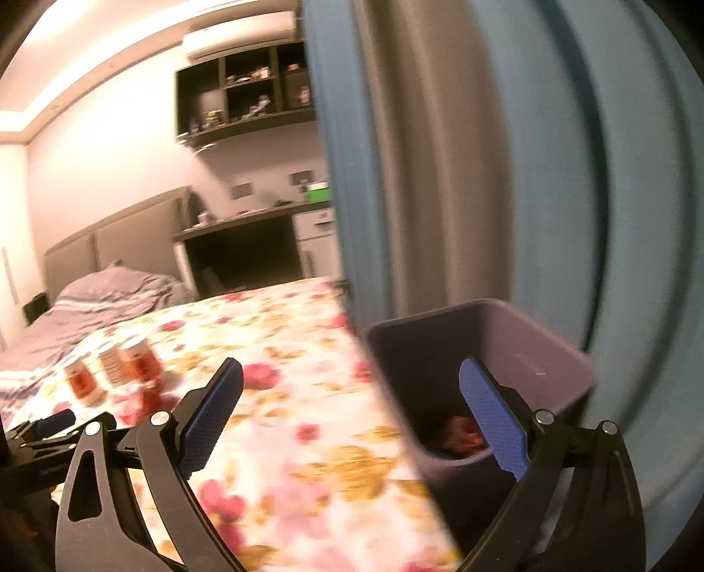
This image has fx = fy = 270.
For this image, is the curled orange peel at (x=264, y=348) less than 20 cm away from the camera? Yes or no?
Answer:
Not in this picture
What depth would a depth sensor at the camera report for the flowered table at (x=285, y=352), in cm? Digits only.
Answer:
40.6
